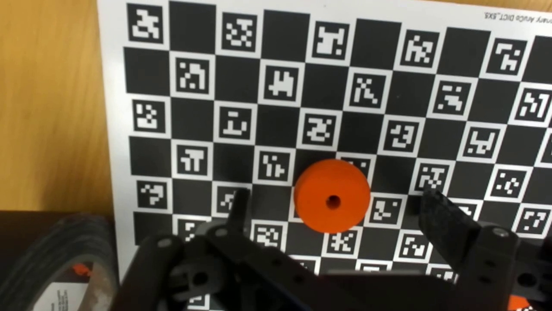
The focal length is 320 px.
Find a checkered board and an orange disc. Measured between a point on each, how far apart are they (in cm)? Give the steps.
Checkered board: at (235, 125), depth ≈ 14.9 cm
Orange disc: at (332, 185), depth ≈ 14.9 cm
Offset in the image plane ≈ 5.3 cm
Depth offset = 14.9 − 14.9 = 0.0 cm
Distance = √(offset in the image plane² + depth offset²) = √(5.3² + 0.0²) = 5.3 cm
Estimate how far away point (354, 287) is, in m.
0.089
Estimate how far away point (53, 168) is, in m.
0.163
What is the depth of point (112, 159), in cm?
15.2
